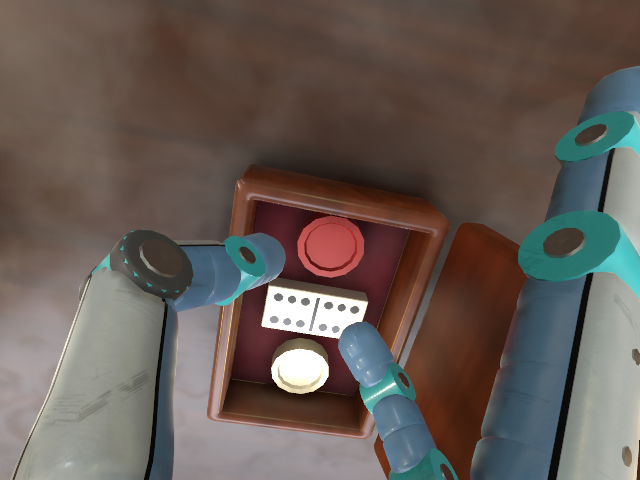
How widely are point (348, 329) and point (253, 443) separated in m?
0.15

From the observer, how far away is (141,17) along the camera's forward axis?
0.451ft

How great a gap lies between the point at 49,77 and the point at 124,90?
0.03m

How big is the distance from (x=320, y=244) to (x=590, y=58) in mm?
134

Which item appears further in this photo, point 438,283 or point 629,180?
point 438,283

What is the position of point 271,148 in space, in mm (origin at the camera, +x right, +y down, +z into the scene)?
(-21, -40, 158)

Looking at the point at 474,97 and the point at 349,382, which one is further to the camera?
the point at 349,382

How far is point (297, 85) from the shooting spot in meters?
0.15

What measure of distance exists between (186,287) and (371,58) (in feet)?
0.40

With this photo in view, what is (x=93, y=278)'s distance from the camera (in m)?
0.06

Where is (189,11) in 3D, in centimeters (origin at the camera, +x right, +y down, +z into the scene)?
(-4.9, -8.6, 13.7)

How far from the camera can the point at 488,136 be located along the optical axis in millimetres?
159

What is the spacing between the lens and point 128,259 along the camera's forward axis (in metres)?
0.06

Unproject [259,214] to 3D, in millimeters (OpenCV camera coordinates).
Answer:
(-27, -11, 162)

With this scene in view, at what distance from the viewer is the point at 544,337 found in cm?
4.9

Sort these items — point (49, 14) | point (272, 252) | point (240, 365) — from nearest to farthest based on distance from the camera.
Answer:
1. point (272, 252)
2. point (49, 14)
3. point (240, 365)

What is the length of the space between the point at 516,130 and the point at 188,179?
5.76 inches

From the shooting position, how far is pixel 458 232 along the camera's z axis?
0.14m

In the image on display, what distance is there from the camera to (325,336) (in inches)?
7.07

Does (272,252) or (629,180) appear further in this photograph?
(272,252)

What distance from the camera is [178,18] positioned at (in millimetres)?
138

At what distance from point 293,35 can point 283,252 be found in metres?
0.09

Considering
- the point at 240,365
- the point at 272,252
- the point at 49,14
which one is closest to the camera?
the point at 272,252
